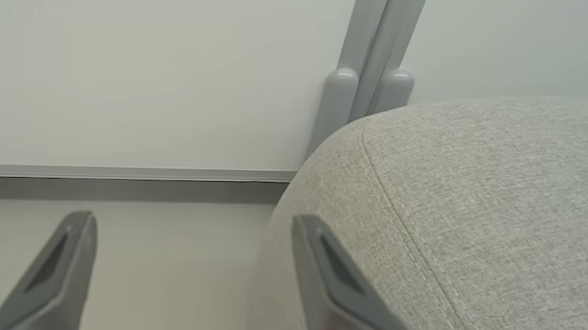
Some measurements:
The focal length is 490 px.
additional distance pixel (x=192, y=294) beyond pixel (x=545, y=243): 31.1 centimeters
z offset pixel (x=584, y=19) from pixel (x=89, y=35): 12.1 centimeters
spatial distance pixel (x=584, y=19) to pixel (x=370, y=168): 42.8 centimeters
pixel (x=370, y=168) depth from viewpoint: 29.0 centimeters
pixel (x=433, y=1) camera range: 54.5 centimeters
